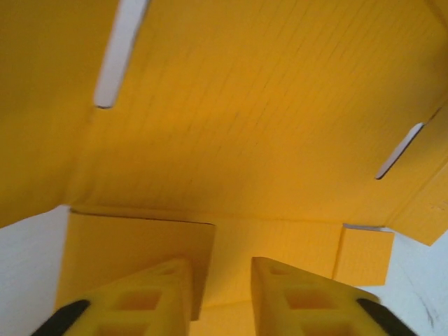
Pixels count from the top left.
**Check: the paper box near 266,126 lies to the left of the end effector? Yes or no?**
No.

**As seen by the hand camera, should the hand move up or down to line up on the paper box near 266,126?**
Up.

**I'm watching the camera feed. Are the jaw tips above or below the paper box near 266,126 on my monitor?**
Below.

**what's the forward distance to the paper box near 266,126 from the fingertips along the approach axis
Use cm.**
3.0 centimetres.

